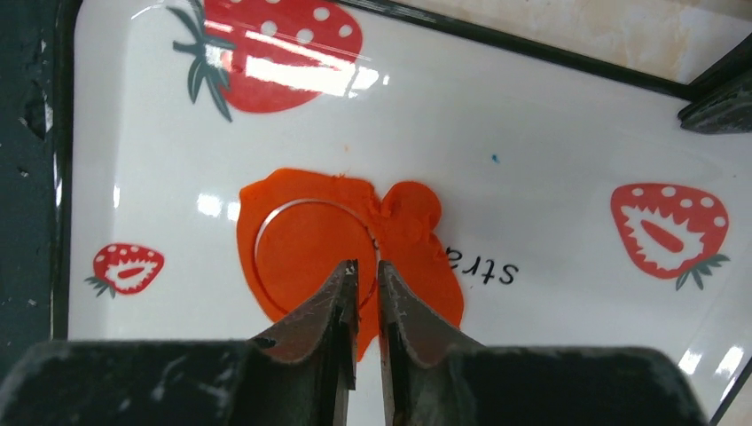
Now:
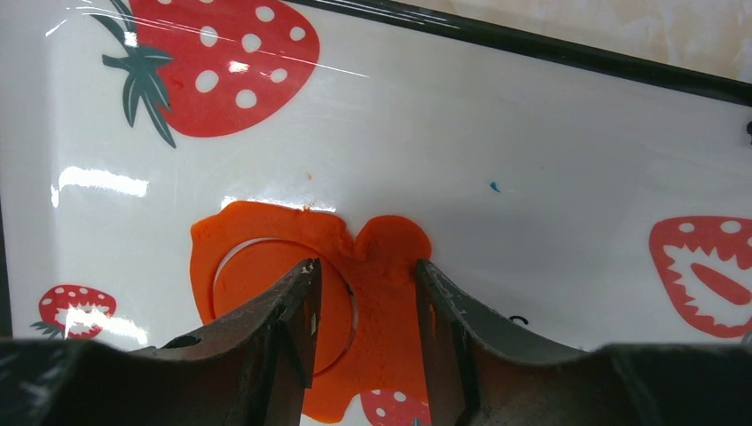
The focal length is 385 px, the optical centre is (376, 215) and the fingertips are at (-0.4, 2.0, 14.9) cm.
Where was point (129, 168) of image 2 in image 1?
[187, 139]
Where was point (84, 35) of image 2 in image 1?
[158, 24]
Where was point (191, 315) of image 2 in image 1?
[234, 270]
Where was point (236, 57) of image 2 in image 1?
[290, 47]
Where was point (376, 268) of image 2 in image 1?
[398, 225]
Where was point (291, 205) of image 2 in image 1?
[329, 172]
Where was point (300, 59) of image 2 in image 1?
[344, 52]
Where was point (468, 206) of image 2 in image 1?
[473, 174]
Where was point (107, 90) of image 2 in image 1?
[174, 71]
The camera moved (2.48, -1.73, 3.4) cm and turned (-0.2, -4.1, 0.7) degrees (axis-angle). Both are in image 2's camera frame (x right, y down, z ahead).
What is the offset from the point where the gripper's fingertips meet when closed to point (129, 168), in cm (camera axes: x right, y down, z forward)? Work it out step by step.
In image 1: (187, 139)
Lens distortion: small
With the camera's turn undone = (187, 139) rotated by (0.2, 4.1, -0.7) degrees = (219, 142)
Shift in x = 219 - 129 = 90 px
Pixels from centre = 219 - 376 = -157 px
Depth = (focal length * move right - pixels from centre * move ahead) / shift = (385 * 2.48 - (-157) * 3.4) / 90 = (954.8 - (-533.8)) / 90 = 1488.6 / 90 = 16.5 cm
Right of the camera: about -10.7 cm
Down from the camera: about -2.1 cm
Offset = (right, down, depth) - fingertips = (-10.7, -2.1, 16.5) - (-0.4, 2.0, 14.9) = (-10.3, -4.1, 1.6) cm
Between the fingers? no
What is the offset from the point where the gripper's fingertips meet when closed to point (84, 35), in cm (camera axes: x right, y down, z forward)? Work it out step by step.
In image 1: (158, 24)
Lens distortion: small
With the camera's turn undone = (158, 24) rotated by (0.2, 4.1, -0.7) degrees = (190, 32)
Shift in x = 190 - 84 = 106 px
Pixels from centre = 190 - 376 = -186 px
Depth = (focal length * move right - pixels from centre * move ahead) / shift = (385 * 2.48 - (-186) * 3.4) / 106 = (954.8 - (-632.4)) / 106 = 1587.2 / 106 = 15.0 cm
Right of the camera: about -11.6 cm
Down from the camera: about -7.1 cm
Offset = (right, down, depth) - fingertips = (-11.6, -7.1, 15.0) - (-0.4, 2.0, 14.9) = (-11.2, -9.1, 0.1) cm
Between the fingers? no
